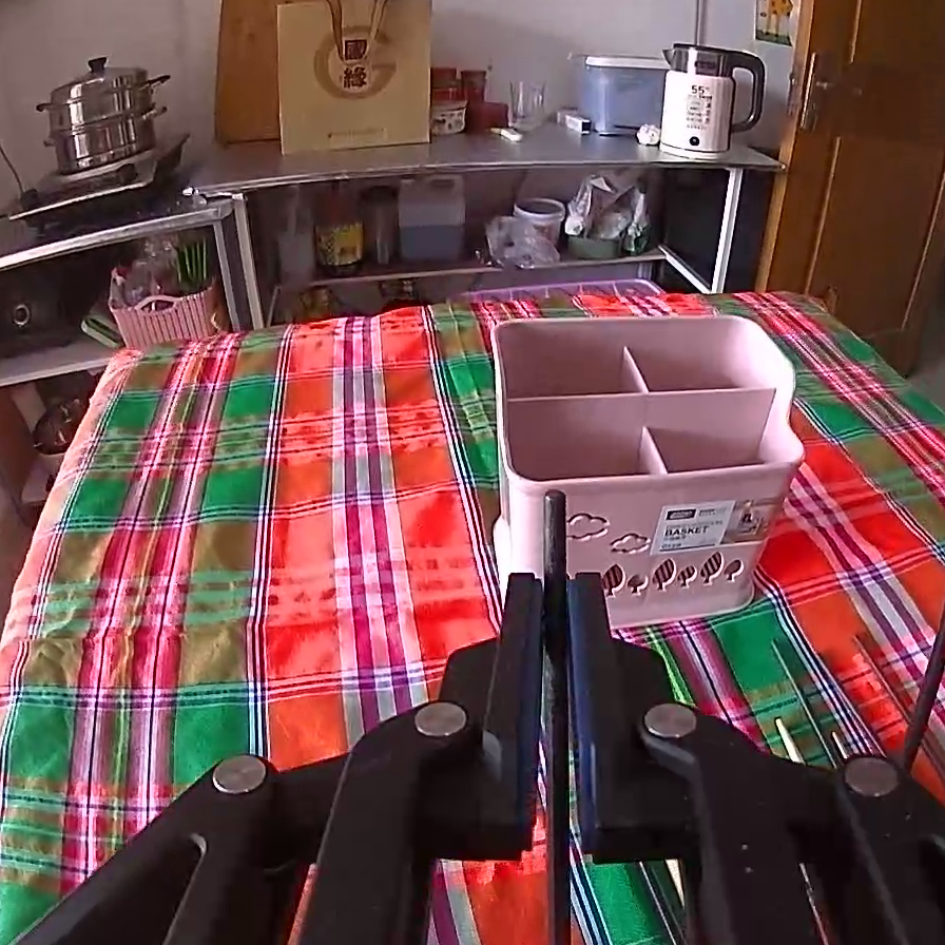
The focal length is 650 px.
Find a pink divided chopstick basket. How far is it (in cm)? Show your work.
Position in the image: (641, 455)
Edge pixels: (646, 317), (651, 625)
Span in the image = sqrt((651 - 646)^2 + (625 - 317)^2) = 308 px
True span ≈ 17.0 cm
Depth = focal length * true span / span in the image = 650 * 17.0 / 308 = 35.9 cm
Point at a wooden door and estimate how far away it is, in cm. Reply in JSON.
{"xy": [893, 55], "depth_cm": 121.7}
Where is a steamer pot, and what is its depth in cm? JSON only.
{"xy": [102, 116], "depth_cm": 91.7}
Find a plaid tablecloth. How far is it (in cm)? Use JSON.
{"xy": [273, 529], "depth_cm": 38.4}
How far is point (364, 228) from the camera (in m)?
1.429
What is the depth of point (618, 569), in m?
0.326
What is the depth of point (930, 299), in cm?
181.0
